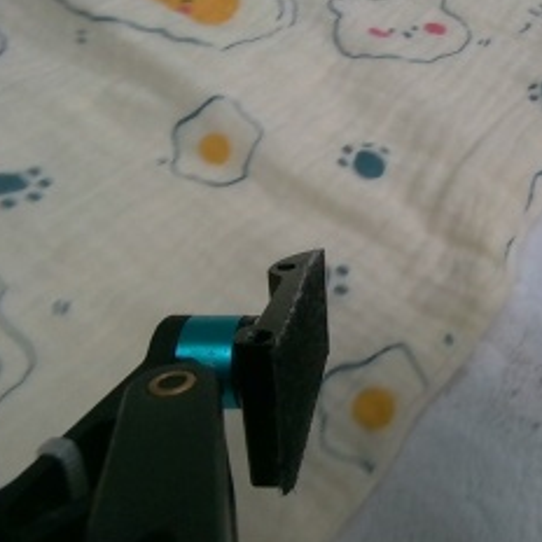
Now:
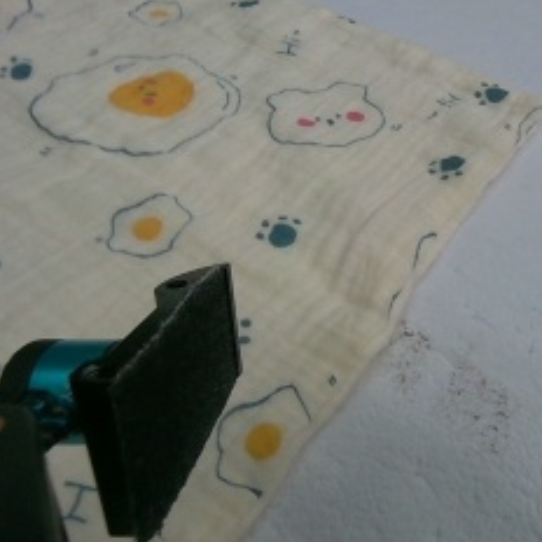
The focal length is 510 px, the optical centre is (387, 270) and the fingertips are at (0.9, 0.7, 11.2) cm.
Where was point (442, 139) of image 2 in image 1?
[540, 58]
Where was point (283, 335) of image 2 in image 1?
[386, 286]
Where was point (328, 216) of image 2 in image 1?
[420, 144]
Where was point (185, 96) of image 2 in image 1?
[230, 3]
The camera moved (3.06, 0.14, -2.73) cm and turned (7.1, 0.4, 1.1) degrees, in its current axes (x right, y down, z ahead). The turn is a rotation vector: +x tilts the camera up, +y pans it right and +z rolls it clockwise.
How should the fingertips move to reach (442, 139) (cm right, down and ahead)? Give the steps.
Match in image 1: (540, 58)
Lens distortion: small
With the camera's turn undone = (540, 58) rotated by (-7.1, -0.4, -1.1) degrees = (526, 126)
Shift in x = 526 − 442 = 84 px
Pixels from centre = 526 − 387 = 139 px
Depth = (focal length × move right − pixels from centre × move ahead) / shift = (510 × 3.06 − 139 × (-2.73)) / 84 = (1560.6 − (-379.47)) / 84 = 1940.07 / 84 = 23.1 cm
Right of the camera = (x − centre x) × depth / focal length = (442 − 387) × 23.1 / 510 = 2.5 cm
Down from the camera = (y − centre y) × depth / focal length = (139 − 270) × 23.1 / 510 = -5.9 cm
From the fingertips = (right, down, depth) − fingertips = (2.5, -5.9, 23.1) − (0.9, 0.7, 11.2) = (1.6, -6.6, 11.9) cm
Between the fingers? no
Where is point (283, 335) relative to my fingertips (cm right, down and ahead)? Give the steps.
Match in image 1: (386, 286)
Lens distortion: small
With the camera's turn undone = (386, 286) rotated by (-7.1, -0.4, -1.1) degrees = (383, 350)
Shift in x = 383 − 283 = 100 px
Pixels from centre = 383 − 387 = -4 px
Depth = (focal length × move right − pixels from centre × move ahead) / shift = (510 × 3.06 − (-4) × (-2.73)) / 100 = (1560.6 − 10.92) / 100 = 1549.68 / 100 = 15.5 cm
Right of the camera = (x − centre x) × depth / focal length = (283 − 387) × 15.5 / 510 = -3.2 cm
Down from the camera = (y − centre y) × depth / focal length = (335 − 270) × 15.5 / 510 = 2.0 cm
From the fingertips = (right, down, depth) − fingertips = (-3.2, 2.0, 15.5) − (0.9, 0.7, 11.2) = (-4.1, 1.3, 4.3) cm
Between the fingers? no
